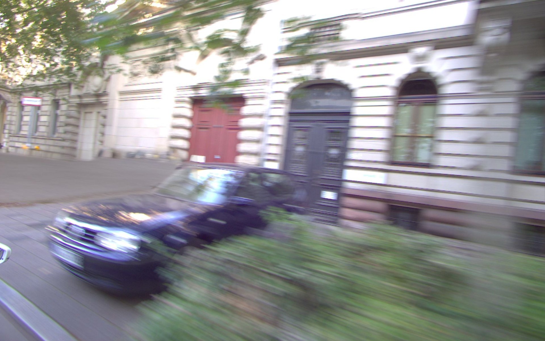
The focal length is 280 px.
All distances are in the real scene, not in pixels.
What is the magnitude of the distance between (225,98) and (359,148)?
4.58 m

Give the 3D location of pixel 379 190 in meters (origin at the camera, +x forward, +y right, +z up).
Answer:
(7.14, 2.69, -0.31)

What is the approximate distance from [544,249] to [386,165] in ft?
11.4

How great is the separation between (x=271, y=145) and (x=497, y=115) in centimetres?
735

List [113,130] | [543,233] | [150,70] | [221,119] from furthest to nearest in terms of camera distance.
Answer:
[113,130]
[221,119]
[543,233]
[150,70]

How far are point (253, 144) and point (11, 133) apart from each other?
66.1ft

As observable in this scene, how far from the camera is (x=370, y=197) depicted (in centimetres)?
717

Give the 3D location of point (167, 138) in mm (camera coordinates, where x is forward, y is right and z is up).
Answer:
(11056, -4216, 1501)

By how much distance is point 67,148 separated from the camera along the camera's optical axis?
1522 cm

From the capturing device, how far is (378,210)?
7072 millimetres

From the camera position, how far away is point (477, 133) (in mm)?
6197

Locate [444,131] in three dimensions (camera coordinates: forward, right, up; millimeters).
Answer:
(6525, 3985, 1036)

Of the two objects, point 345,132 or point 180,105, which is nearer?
point 345,132

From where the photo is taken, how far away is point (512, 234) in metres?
1.58

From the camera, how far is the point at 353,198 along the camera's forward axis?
7456 millimetres

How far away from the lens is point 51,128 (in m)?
16.8

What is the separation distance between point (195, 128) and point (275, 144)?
3977 millimetres

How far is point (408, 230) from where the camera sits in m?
7.04

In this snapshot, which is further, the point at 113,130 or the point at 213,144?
the point at 113,130

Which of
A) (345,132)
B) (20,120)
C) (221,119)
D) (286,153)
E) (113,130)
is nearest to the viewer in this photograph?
(345,132)

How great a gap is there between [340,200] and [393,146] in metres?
2.00

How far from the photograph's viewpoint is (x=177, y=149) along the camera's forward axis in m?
10.9

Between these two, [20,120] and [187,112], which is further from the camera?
[20,120]
